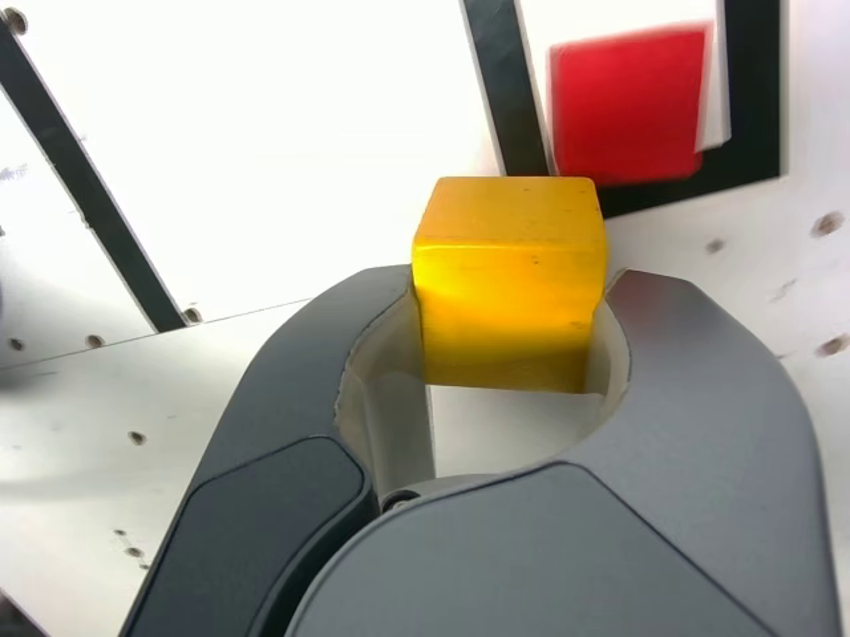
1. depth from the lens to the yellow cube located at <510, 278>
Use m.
roughly 0.105 metres
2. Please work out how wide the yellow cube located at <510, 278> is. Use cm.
roughly 3.9 centimetres
